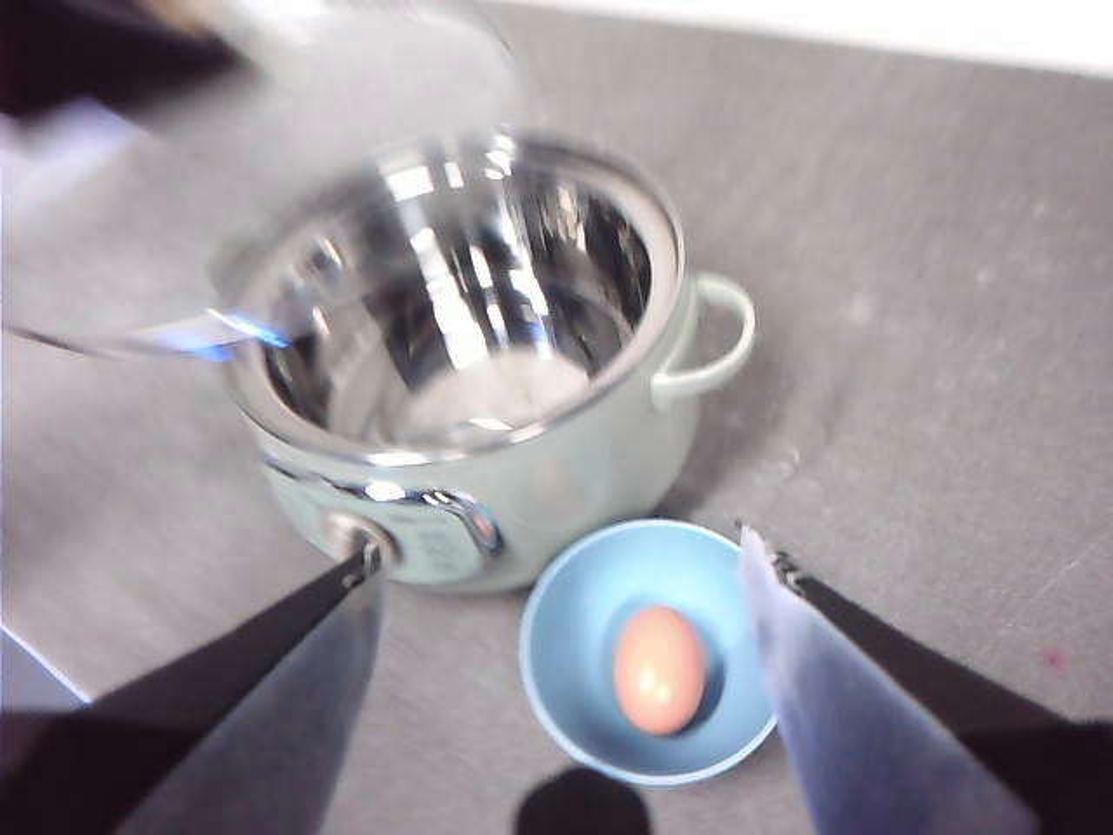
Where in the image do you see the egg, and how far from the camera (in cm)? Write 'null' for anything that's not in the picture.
661,668, 35 cm
